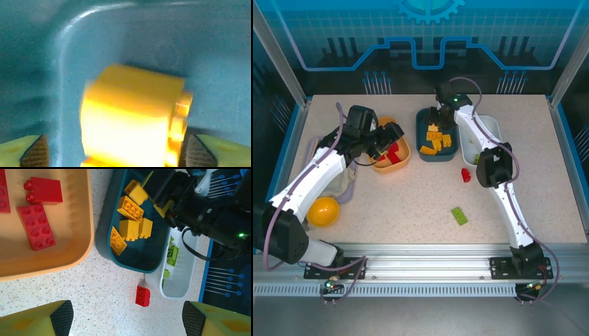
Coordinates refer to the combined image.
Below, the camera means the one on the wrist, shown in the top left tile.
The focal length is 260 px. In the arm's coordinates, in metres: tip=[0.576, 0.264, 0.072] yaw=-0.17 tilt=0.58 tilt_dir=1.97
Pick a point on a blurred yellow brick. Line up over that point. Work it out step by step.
Blurred yellow brick: pixel (129, 118)
Where the gripper would land: (131, 134)
Gap right in the image ≈ -0.001 m
Gap up in the image ≈ 0.006 m
Image right, in the arm's axes = (cos(yaw), sin(yaw)) = (cos(-0.17), sin(-0.17)) = (0.986, -0.169)
Image up, in the arm's axes = (-sin(yaw), cos(yaw)) = (0.169, 0.986)
Move = gap right · image right + gap up · image up = -0.001 · (0.986, -0.169) + 0.006 · (0.169, 0.986) = (0.000, 0.006) m
New position = tip + move = (0.576, 0.264) + (0.000, 0.006) = (0.576, 0.270) m
Length of the move = √(0.000² + 0.006²) = 0.006 m
Lined up to begin with (within 0.02 m)? 0.006 < 0.02, so yes
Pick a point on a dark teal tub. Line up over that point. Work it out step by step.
Dark teal tub: pixel (0, 22)
Where the gripper would land: (131, 134)
Gap right in the image ≈ -0.056 m
Gap up in the image ≈ 0.048 m
Image right, in the arm's axes = (cos(yaw), sin(yaw)) = (cos(-0.17), sin(-0.17)) = (0.986, -0.169)
Image up, in the arm's axes = (-sin(yaw), cos(yaw)) = (0.169, 0.986)
Move = gap right · image right + gap up · image up = -0.056 · (0.986, -0.169) + 0.048 · (0.169, 0.986) = (-0.047, 0.057) m
New position = tip + move = (0.576, 0.264) + (-0.047, 0.057) = (0.529, 0.321) m
Length of the move = √((-0.047)² + 0.057²) = 0.074 m
Lined up to begin with (within 0.02 m)? 0.074 ≥ 0.02, so no
